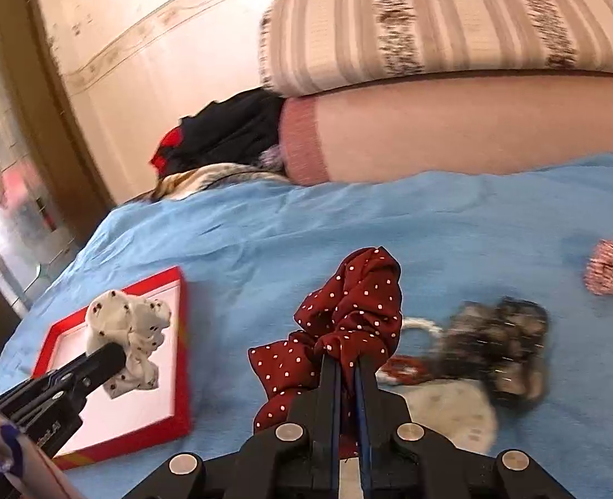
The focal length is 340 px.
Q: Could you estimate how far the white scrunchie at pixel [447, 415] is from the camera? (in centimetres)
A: The depth is 17.9 cm.
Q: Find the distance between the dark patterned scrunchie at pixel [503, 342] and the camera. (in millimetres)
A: The depth is 196 mm.
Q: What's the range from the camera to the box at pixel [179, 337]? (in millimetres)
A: The box at pixel [179, 337] sits about 345 mm away.
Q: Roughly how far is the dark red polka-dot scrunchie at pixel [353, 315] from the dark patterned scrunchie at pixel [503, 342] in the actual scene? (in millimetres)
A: I'd say 137 mm.
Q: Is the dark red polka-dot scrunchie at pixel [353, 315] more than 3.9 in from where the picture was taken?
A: Yes.
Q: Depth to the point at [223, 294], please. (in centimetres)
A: Roughly 42.5 cm from the viewpoint.
